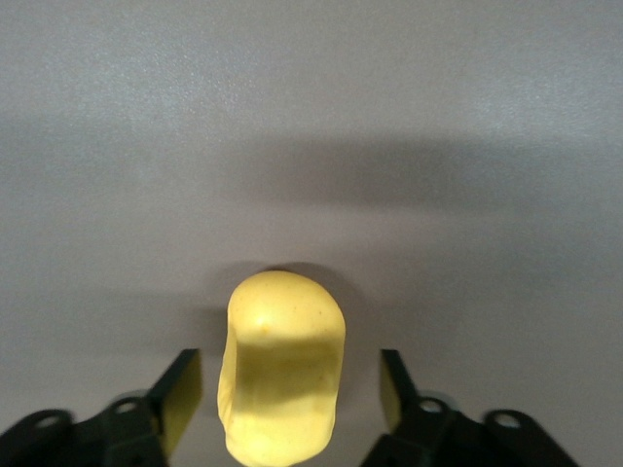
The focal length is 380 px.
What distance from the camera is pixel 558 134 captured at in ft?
0.54

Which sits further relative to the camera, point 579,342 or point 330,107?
point 579,342

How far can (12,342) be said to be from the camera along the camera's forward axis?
0.612 feet

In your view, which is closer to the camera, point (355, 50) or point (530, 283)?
point (355, 50)

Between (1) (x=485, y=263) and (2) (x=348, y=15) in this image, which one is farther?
(1) (x=485, y=263)

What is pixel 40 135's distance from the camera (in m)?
0.16

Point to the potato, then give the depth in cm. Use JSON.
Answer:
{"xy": [281, 379], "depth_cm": 15.5}

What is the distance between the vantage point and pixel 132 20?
5.92 inches

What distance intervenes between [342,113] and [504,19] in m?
0.07

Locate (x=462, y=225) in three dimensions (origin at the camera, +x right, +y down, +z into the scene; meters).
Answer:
(0.069, -0.006, 0.174)

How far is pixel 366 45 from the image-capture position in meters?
0.15

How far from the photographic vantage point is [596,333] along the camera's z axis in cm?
18.9

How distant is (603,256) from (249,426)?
0.18m

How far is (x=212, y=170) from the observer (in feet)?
0.55

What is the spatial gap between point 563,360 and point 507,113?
12.9 centimetres

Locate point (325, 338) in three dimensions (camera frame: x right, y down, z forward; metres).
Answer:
(0.005, 0.042, 0.156)

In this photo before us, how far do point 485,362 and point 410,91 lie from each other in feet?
0.45

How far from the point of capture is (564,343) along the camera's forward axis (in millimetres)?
190
